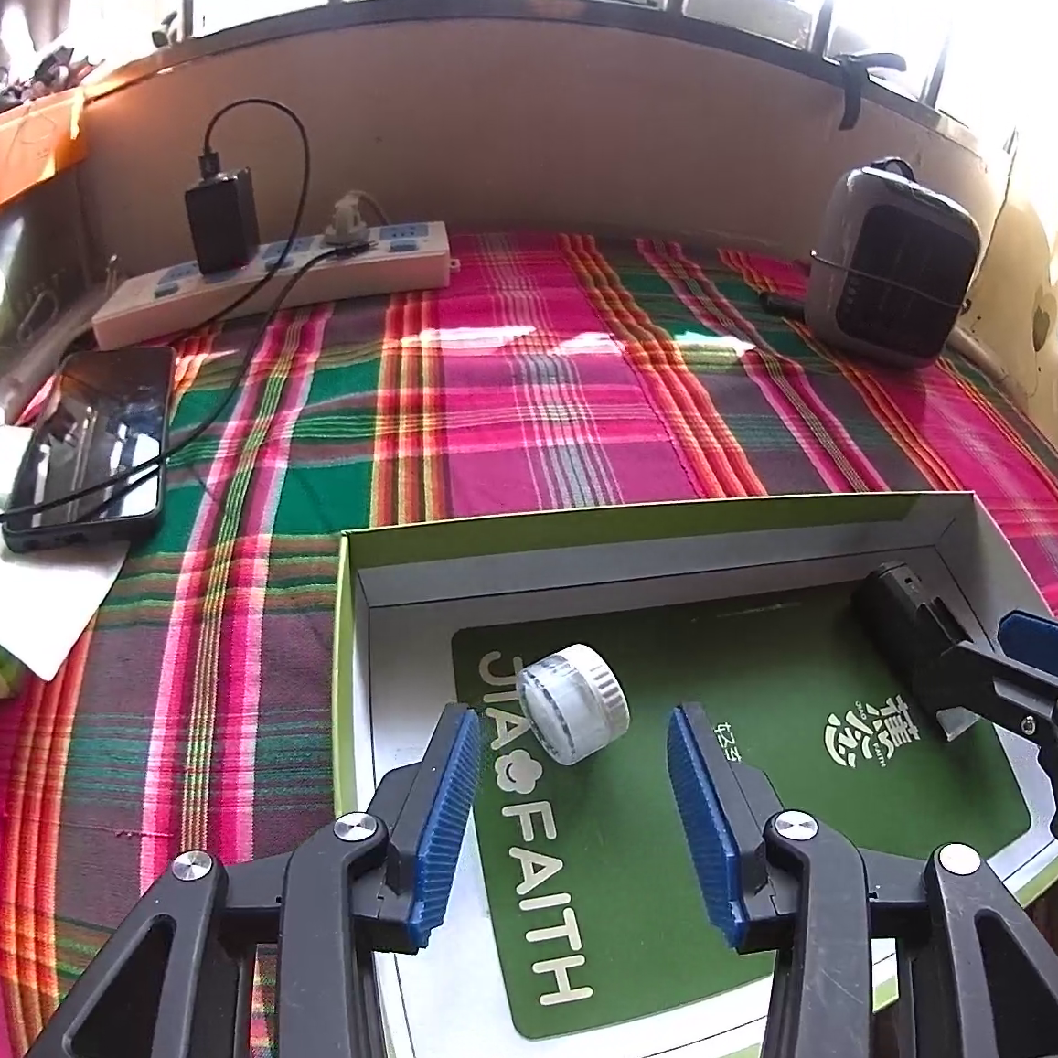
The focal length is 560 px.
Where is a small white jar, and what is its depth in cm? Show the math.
Position in the image: (576, 702)
Edge pixels: (549, 655), (597, 751)
Size in pixels = √((597 - 549)² + (751 - 655)²) = 107 px
Physical size ≈ 2.6 cm
Depth = focal length × physical size / size in pixels = 560 × 2.6 / 107 = 13.6 cm
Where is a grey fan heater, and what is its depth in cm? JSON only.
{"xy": [893, 266], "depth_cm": 27.4}
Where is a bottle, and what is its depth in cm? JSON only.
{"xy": [906, 617], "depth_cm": 16.5}
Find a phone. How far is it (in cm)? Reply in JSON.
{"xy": [94, 443], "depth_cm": 17.8}
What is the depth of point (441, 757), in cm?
9.8
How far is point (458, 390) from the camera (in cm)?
24.2
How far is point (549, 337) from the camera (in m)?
0.284
